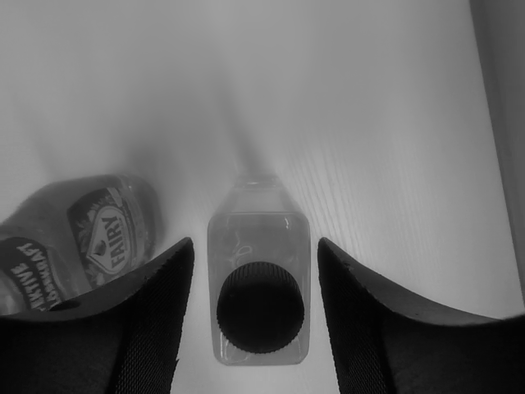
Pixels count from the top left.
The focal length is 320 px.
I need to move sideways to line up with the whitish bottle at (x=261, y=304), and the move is 0.3 cm right.
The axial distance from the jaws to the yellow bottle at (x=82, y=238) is 1.7 cm.
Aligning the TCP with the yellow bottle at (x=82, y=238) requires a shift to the left.
